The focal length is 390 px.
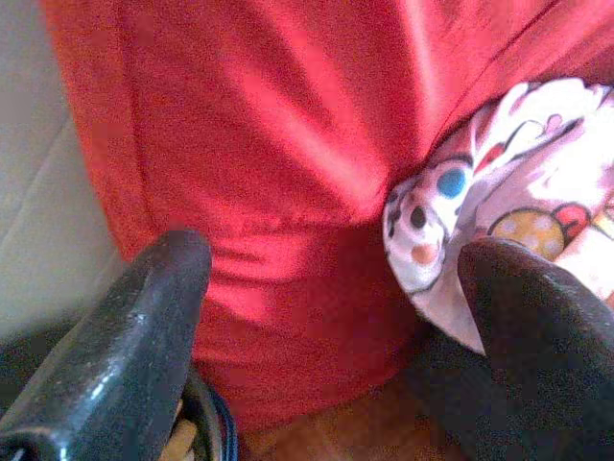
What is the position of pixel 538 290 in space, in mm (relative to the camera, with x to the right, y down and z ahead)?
(43, 11, 71)

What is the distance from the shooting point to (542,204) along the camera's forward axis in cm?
35.5

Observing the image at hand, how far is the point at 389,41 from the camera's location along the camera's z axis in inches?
7.61

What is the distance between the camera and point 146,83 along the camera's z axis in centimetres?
17.4

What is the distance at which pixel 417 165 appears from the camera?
375 millimetres

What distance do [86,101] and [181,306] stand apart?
0.162m

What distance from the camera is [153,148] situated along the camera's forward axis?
207mm

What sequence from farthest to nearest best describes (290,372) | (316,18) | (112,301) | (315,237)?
(290,372)
(315,237)
(316,18)
(112,301)

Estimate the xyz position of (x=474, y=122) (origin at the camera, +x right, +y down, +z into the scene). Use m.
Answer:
(0.169, -0.108, 0.384)

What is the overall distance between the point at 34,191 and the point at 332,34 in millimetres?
300

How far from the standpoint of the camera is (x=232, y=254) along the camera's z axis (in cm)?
30.7

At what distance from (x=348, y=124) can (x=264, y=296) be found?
20.2 cm

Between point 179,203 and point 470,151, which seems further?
point 470,151

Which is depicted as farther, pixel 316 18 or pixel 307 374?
pixel 307 374

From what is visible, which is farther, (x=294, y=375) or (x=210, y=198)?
(x=294, y=375)

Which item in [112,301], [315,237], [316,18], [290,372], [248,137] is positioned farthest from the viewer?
[290,372]

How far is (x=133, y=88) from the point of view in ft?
0.581

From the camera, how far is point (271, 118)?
0.660ft

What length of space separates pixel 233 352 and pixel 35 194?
0.804 ft

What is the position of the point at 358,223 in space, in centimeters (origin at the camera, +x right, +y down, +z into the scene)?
(4.9, -0.7, 36.4)

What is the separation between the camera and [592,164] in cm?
36.8

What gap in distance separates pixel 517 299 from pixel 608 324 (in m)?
0.017

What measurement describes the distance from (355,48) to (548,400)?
0.170 m
